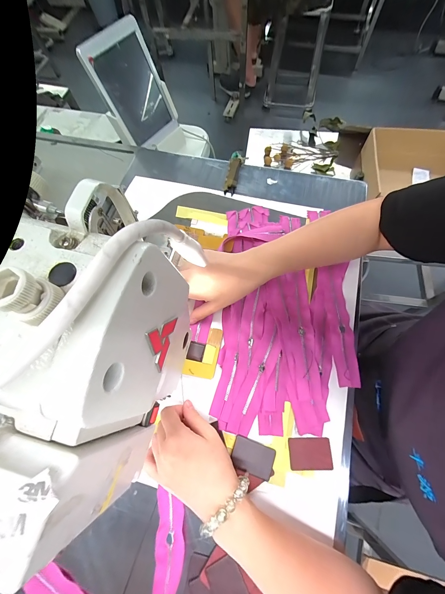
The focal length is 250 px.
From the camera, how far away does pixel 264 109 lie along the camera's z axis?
1.802 m

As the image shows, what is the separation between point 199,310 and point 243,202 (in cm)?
22.8

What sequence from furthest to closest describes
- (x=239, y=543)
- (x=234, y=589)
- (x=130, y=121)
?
1. (x=130, y=121)
2. (x=234, y=589)
3. (x=239, y=543)

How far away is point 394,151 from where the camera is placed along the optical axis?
2.775 feet

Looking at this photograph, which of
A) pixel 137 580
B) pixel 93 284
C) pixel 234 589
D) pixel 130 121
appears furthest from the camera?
pixel 130 121

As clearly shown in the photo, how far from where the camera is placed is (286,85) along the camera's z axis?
1934 millimetres

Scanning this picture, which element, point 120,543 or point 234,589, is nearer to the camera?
point 234,589

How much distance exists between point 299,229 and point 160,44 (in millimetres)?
2556

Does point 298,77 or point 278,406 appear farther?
point 298,77

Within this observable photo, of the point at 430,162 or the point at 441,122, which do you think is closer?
the point at 430,162

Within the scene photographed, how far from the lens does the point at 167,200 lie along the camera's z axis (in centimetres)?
49.3

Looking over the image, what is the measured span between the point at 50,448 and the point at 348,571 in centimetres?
31.5

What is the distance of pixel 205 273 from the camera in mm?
323

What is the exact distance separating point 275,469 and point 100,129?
3.014ft

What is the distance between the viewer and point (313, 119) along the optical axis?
33.88 inches

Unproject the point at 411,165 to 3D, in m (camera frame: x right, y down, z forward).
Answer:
(0.680, -0.473, 0.894)

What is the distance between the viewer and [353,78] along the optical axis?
2027 millimetres

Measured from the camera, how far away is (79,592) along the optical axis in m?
0.276

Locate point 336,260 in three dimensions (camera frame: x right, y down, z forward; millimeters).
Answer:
(163, -53, 354)

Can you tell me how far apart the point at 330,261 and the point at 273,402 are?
0.209 m

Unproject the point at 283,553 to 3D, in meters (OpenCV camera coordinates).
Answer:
(0.057, 0.236, 0.228)

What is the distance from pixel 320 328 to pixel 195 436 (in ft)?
0.717

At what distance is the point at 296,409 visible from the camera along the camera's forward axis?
32.8 centimetres
